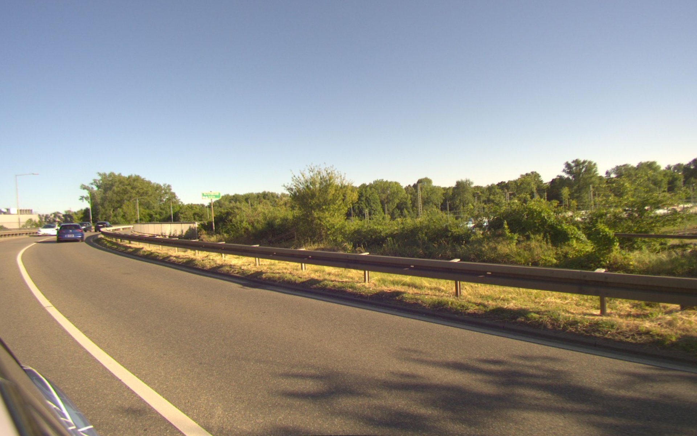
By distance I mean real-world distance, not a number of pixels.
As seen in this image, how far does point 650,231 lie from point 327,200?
945 centimetres

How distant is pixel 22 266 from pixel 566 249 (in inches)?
681

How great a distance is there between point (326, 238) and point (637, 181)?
972 centimetres

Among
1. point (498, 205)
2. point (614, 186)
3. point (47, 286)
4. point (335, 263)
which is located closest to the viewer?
point (335, 263)

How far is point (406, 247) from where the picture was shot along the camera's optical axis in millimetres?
11338

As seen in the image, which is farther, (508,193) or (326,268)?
(508,193)

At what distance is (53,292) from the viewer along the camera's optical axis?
7.83 meters

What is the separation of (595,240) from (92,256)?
63.1 feet

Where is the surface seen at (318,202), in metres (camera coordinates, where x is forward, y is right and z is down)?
(13.78, -0.92, -0.52)

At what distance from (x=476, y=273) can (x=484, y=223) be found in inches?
219

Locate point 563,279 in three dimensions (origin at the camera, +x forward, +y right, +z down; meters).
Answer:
(4.78, 2.91, 0.81)

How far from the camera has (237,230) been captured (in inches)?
670

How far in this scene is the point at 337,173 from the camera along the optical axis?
44.9ft

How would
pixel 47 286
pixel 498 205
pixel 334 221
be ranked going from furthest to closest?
1. pixel 334 221
2. pixel 498 205
3. pixel 47 286

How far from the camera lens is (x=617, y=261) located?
7616 millimetres

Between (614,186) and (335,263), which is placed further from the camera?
(614,186)

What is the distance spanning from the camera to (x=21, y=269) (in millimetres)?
11989

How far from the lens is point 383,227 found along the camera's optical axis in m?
12.5

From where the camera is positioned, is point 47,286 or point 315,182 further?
point 315,182

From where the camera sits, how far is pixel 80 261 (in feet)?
47.6

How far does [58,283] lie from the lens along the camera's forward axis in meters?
9.13

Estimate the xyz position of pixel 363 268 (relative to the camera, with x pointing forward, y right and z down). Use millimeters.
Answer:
(6879, 390, 952)

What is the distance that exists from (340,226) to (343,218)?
375 mm
